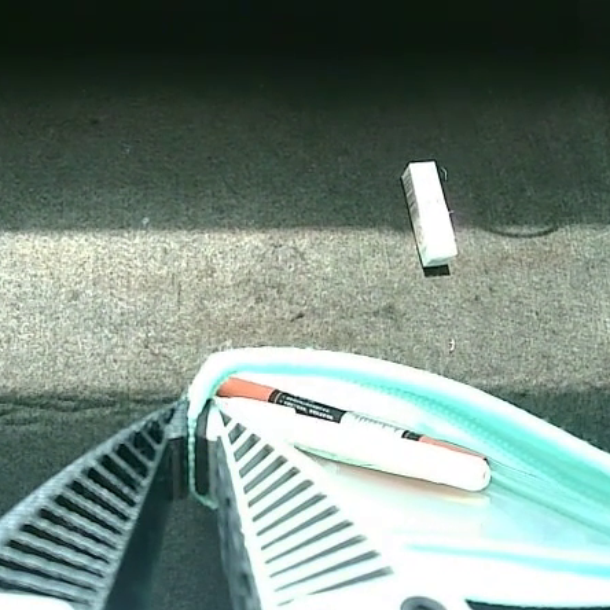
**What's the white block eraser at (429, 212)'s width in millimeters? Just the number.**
20

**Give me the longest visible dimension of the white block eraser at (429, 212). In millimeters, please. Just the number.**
59

